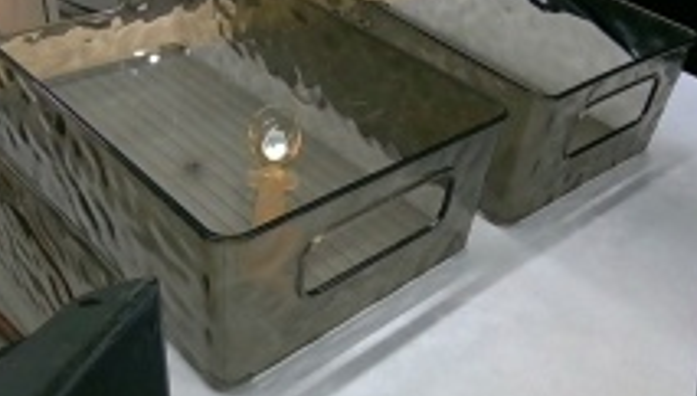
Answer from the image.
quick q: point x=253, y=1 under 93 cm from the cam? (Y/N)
Y

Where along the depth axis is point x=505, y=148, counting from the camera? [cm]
roughly 34.7 cm

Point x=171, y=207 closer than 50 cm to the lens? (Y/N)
Y

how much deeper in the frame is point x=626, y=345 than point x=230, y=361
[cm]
roughly 5.2 cm

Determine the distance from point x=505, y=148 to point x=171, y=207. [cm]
roughly 17.9 cm

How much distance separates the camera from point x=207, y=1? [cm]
roughly 45.7 cm

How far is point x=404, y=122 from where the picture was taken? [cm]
roughly 35.5 cm

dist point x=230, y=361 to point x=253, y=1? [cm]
roughly 23.8 cm

